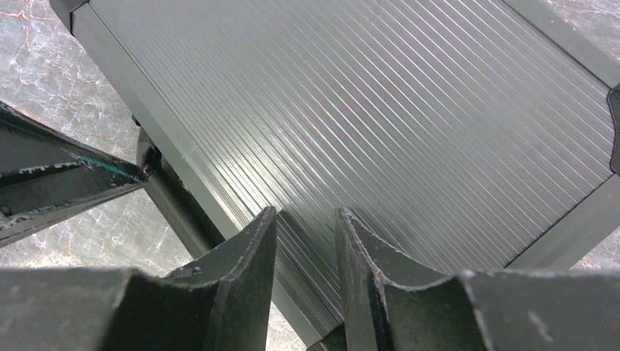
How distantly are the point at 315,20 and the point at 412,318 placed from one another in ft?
0.527

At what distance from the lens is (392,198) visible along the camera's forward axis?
0.493 feet

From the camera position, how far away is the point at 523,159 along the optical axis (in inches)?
5.74

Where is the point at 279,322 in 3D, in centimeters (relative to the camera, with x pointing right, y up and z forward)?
(-2.2, -11.2, 24.2)

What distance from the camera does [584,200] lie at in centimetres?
13.9

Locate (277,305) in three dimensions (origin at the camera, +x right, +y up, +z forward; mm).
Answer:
(-15, -63, 156)

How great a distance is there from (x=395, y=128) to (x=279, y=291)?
9.8 centimetres

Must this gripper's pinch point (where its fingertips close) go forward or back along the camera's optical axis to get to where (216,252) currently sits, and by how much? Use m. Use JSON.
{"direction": "back", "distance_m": 0.060}

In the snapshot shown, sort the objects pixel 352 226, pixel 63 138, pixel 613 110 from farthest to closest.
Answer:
pixel 63 138
pixel 613 110
pixel 352 226

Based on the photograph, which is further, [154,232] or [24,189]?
[154,232]

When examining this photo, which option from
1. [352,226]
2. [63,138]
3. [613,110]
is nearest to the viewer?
[352,226]

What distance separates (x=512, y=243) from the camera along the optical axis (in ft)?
0.463

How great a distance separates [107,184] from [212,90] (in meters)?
0.084

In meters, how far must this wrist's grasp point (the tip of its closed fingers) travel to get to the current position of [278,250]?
0.023

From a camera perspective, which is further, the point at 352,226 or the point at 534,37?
the point at 534,37

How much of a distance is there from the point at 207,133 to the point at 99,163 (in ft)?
0.244

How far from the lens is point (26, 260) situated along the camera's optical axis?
27.9cm

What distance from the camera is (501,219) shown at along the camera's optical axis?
14.3 centimetres

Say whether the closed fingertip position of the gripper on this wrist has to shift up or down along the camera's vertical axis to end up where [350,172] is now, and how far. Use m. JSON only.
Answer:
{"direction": "up", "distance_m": 0.019}

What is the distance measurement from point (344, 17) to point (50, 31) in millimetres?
319

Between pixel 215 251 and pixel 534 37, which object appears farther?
pixel 534 37

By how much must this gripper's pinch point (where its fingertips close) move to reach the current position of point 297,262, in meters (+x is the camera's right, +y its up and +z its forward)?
(-0.003, -0.024, 0.002)

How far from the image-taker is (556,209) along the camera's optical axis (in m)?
0.141

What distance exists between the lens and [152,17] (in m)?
0.182

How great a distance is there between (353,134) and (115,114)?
243 mm

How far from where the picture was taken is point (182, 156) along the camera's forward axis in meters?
0.166

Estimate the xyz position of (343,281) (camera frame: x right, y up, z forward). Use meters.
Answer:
(0.013, -0.038, 0.115)
